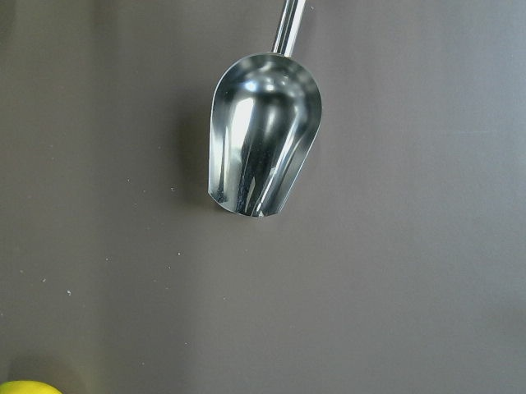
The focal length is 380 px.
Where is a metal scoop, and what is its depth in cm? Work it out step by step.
Pixel: (263, 135)
Edge pixels: (212, 103), (321, 112)
Apparent size = sqrt((321 - 212)^2 + (112 - 103)^2) = 109 px
True size: about 9.5 cm
Distance from the camera = focal length * true size / apparent size = 380 * 9.5 / 109 = 33.1 cm
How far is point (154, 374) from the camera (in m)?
0.363
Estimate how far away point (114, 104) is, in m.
0.369
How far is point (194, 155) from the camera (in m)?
0.367
